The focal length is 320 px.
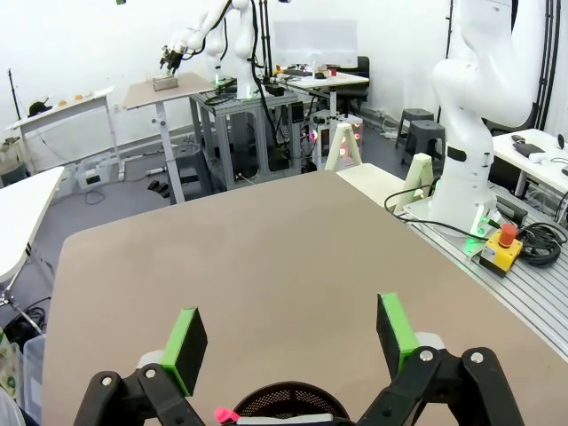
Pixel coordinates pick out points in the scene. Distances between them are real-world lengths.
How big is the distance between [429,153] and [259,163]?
1445 millimetres

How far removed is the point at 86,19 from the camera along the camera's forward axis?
247.7cm

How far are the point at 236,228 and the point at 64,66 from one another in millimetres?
3523

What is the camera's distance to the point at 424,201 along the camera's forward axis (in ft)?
2.74

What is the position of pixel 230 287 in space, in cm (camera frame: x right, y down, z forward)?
(-7.8, 9.5, 43.2)

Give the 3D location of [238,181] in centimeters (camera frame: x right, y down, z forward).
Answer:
(-36.0, -27.5, 235.6)

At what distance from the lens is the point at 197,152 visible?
86.48 inches

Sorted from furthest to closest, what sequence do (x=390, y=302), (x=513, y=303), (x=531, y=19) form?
(x=531, y=19), (x=513, y=303), (x=390, y=302)

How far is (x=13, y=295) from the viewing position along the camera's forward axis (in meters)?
1.62

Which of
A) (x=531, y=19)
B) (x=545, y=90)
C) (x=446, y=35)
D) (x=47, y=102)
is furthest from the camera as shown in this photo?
(x=47, y=102)

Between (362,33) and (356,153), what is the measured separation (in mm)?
2909

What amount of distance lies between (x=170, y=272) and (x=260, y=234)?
0.16 m

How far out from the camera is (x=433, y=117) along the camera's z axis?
284.8cm

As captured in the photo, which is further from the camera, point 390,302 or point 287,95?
point 287,95

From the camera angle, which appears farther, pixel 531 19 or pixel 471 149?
pixel 531 19

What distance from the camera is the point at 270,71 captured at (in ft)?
7.99

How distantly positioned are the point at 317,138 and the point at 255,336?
234.5cm

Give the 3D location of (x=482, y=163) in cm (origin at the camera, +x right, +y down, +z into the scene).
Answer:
(42.3, -11.9, 60.3)

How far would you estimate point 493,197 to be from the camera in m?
0.69

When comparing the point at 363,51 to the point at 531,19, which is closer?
the point at 531,19

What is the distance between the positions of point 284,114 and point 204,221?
1916 millimetres

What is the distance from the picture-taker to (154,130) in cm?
357.3

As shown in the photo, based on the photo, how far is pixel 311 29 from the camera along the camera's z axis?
2032mm
